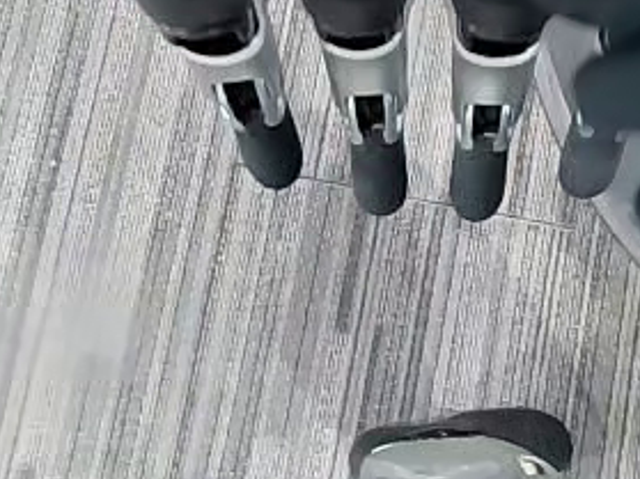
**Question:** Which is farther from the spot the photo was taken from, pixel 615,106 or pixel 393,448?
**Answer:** Pixel 393,448

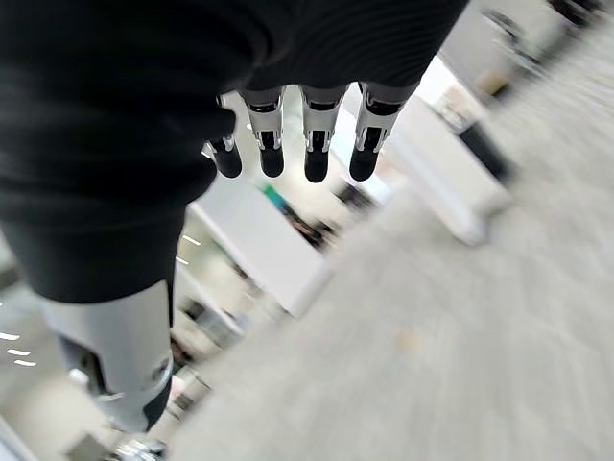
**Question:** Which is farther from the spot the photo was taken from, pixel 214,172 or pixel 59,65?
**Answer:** Pixel 214,172

